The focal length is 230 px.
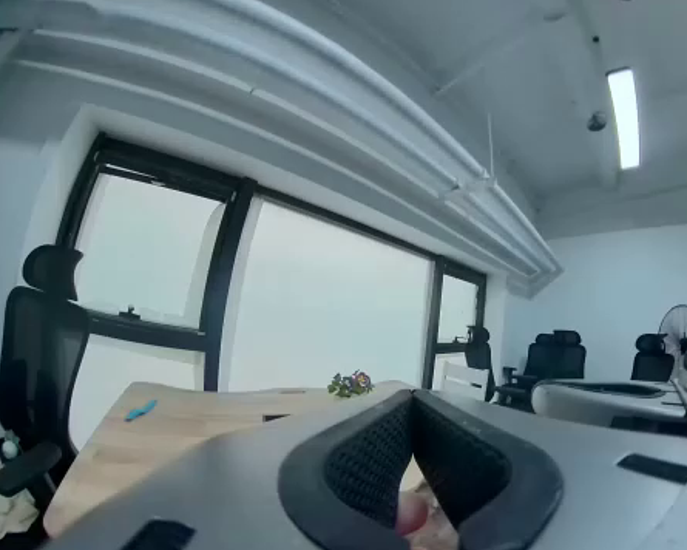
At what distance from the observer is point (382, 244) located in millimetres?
1823

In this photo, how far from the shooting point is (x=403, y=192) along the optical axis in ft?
4.90

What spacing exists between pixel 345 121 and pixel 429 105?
112.6 cm

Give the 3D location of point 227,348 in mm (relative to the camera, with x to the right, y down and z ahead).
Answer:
(-660, 400, 1273)

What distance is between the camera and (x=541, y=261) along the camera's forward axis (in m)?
2.18

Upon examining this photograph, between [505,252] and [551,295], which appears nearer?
[505,252]

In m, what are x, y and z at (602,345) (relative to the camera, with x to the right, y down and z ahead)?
(3.007, 0.870, 1.602)

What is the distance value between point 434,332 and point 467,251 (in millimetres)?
808

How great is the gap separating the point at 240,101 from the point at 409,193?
1.14 m

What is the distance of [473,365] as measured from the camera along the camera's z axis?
1591 mm

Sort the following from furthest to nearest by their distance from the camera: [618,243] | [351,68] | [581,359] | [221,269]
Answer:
[618,243] > [581,359] > [221,269] > [351,68]

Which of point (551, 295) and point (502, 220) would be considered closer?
point (502, 220)

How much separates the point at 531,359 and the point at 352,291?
240.8cm

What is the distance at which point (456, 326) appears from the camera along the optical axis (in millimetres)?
2183

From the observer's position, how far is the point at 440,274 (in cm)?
202.9

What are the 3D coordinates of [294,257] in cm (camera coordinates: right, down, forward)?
(-31.1, -11.1, 149.3)

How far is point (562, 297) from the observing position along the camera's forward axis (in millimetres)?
2202

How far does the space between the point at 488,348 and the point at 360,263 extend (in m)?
1.40

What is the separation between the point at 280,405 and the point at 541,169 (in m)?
3.73

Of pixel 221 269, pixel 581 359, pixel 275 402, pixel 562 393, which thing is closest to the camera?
pixel 562 393

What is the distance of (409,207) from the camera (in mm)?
1539

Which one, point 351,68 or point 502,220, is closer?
point 351,68

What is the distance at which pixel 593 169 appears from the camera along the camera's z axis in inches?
68.90
